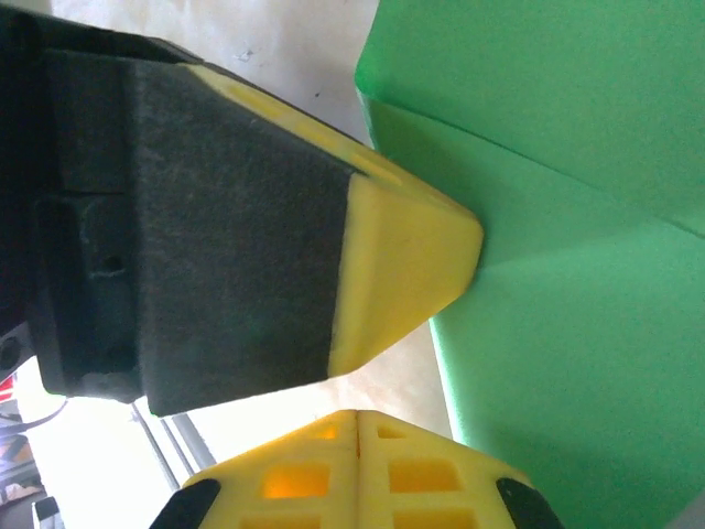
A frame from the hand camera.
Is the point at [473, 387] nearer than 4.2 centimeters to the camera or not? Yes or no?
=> No.
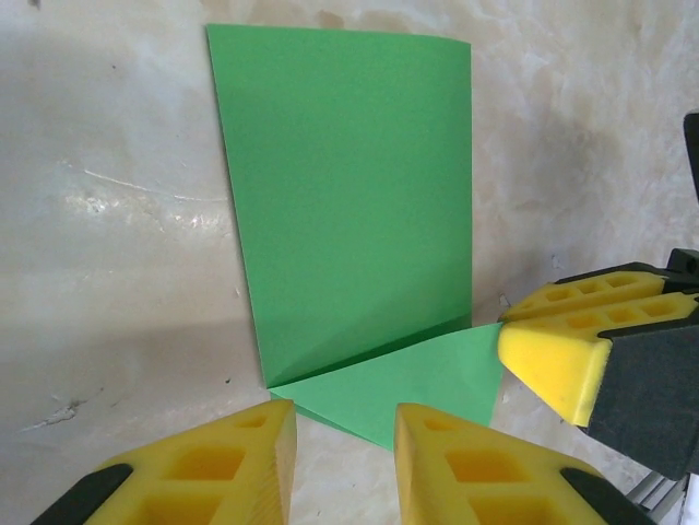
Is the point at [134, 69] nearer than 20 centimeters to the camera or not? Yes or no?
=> Yes.
